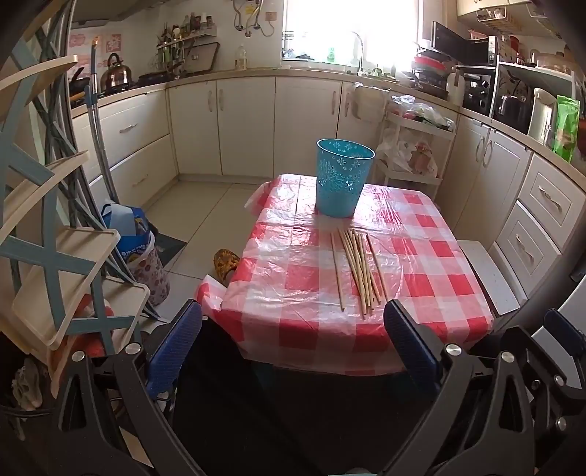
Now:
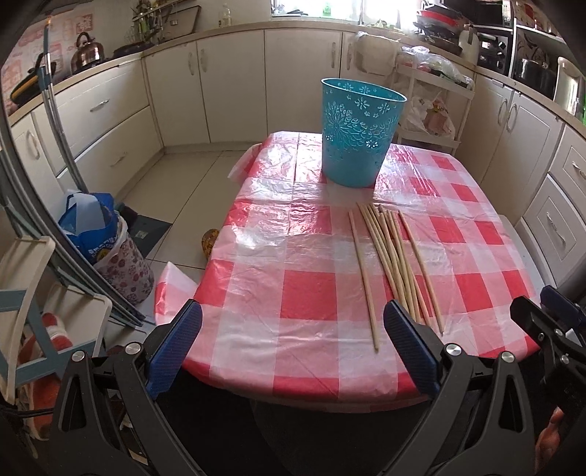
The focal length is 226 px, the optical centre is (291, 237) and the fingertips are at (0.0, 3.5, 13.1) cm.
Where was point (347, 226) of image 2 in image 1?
[329, 242]
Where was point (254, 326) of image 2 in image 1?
[269, 292]
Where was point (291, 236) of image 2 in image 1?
[292, 246]
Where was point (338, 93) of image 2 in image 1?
[326, 154]
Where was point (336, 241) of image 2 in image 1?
[320, 250]
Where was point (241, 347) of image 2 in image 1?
[261, 303]
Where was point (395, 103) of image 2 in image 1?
[364, 160]
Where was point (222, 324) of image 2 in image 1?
[250, 290]
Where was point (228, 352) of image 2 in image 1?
[253, 305]
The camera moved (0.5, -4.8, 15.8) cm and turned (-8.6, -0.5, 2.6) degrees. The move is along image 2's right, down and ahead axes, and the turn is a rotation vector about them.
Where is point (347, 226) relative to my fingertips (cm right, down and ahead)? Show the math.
In image 1: (329, 242)
Lens distortion: small
With the camera's turn undone = (329, 242) rotated by (8.6, 0.5, -2.6) degrees = (331, 206)
Parallax in y = 206 - 226 = -20 px
Pixels from centre = 206 - 237 = -31 px
Depth = (focal length × move down - pixels from centre × move ahead) / parallax = (226 × (-4.8) - (-31) × 15.8) / (-20) = (-1084.8 - (-489.8)) / (-20) = -595 / (-20) = 29.8 cm
Right of the camera ≈ 7.6 cm
Down from the camera ≈ -1.5 cm
Offset = (right, down, depth) - fingertips = (7.6, -1.5, 29.8) - (0.0, 3.5, 13.1) = (7.6, -5.0, 16.7) cm
Between the fingers? no
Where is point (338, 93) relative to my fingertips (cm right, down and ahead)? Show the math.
In image 1: (326, 154)
Lens distortion: too large to triangulate
Depth ≈ 24.8 cm
Right of the camera ≈ 6.1 cm
Down from the camera ≈ -18.8 cm
Offset = (right, down, depth) - fingertips = (6.1, -18.8, 24.8) - (0.0, 3.5, 13.1) = (6.1, -22.3, 11.7) cm
Between the fingers? no
